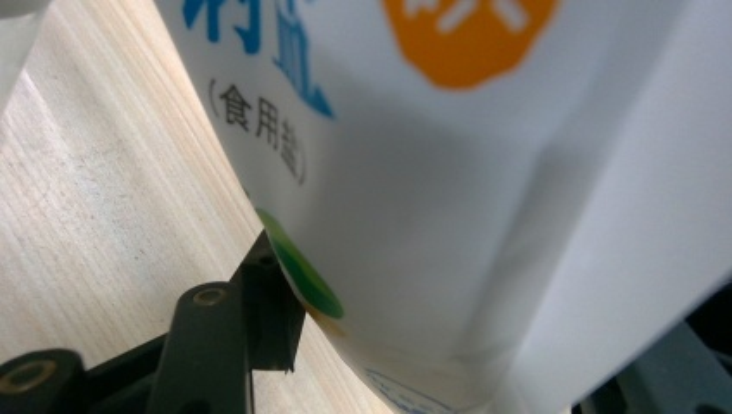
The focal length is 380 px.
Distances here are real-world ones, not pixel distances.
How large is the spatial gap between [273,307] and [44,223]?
0.10 m

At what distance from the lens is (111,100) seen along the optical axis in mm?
161

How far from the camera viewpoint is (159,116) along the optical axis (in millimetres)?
176

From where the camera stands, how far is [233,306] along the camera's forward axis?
0.07 meters

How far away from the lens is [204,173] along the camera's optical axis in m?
0.18

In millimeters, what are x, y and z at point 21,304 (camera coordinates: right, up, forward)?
(-103, -29, 112)

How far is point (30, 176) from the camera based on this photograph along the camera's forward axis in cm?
12.7

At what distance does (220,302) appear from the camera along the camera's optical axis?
0.07m

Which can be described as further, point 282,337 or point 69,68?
point 69,68

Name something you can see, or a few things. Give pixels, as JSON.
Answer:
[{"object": "bag", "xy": [449, 173]}]

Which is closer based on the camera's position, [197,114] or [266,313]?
[266,313]

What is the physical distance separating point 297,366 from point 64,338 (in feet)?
0.30

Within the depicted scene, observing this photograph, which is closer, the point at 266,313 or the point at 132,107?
the point at 266,313

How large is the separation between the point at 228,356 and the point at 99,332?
0.314ft

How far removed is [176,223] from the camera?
0.526 ft

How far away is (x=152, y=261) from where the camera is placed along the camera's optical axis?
0.15 meters

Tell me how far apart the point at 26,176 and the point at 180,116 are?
0.236ft

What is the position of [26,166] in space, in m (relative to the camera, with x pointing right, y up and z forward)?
(-0.116, 0.014, 0.128)
